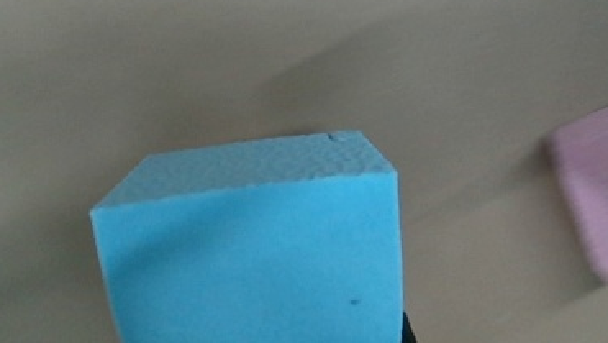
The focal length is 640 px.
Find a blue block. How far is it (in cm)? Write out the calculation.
Location: (251, 255)
Edges: (120, 332), (400, 287)
Span in pixels = sqrt((400 - 120)^2 + (332 - 287)^2) = 284 px
Physical span: about 5.5 cm
Distance = focal length * physical span / span in pixels = 640 * 5.5 / 284 = 12.4 cm
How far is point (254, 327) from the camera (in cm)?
12.2
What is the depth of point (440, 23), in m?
0.217
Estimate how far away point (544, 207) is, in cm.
23.5
